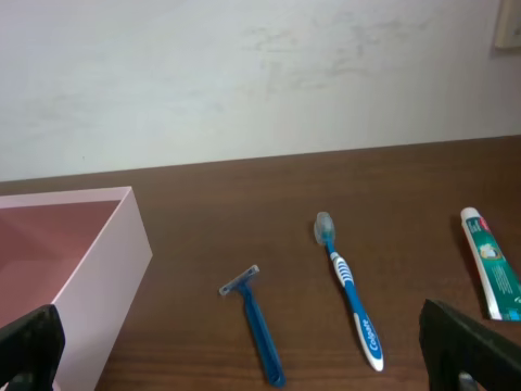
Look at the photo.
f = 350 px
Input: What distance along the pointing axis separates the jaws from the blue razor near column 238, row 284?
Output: 20.7 centimetres
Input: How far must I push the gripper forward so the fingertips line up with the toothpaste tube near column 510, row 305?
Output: 14.4 centimetres
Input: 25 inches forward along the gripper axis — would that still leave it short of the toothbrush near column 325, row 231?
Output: nope
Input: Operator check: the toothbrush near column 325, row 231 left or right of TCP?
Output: right
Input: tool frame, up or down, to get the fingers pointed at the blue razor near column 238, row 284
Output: down
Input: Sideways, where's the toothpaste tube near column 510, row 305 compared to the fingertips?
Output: right: 22.0 centimetres
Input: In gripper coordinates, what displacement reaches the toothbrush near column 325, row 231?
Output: right: 10.1 centimetres / down: 12.6 centimetres / forward: 26.2 centimetres
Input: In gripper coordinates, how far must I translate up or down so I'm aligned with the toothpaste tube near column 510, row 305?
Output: down: 12.3 centimetres
